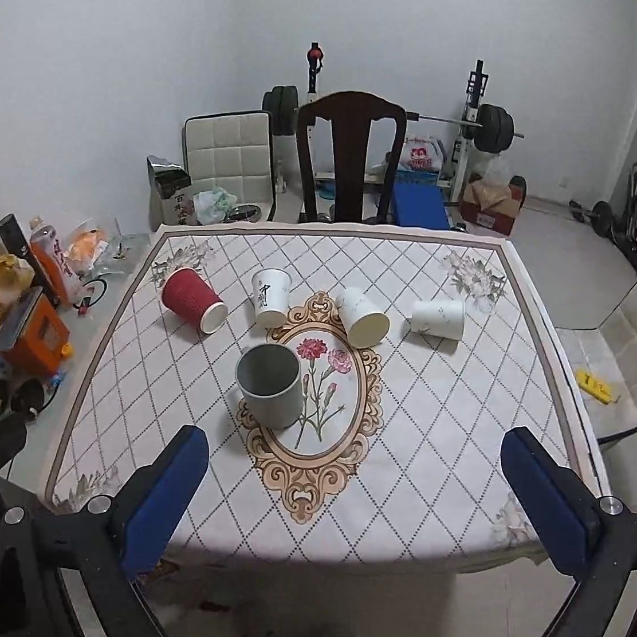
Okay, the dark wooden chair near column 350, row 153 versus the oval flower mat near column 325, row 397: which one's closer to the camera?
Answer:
the oval flower mat
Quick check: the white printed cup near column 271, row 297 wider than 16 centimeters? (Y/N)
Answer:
N
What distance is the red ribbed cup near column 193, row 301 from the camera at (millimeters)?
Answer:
It's roughly 551 millimeters from the lens.
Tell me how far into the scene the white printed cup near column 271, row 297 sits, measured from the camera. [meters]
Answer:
0.575 meters.
